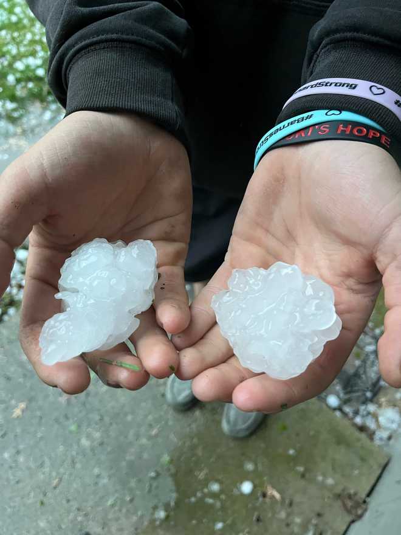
Operator: Do you know how wide the white ice chunk at (277, 318) is in m?
Robot: Roughly 0.062 meters.
Operator: From where this photo was taken, how far away is the cuff of sleeve at (126, 85) in m?
Robot: Approximately 0.416 meters.
Operator: How far back from the lens is the white ice chunk at (277, 318) in m?
Robot: Depth: 0.374 meters.
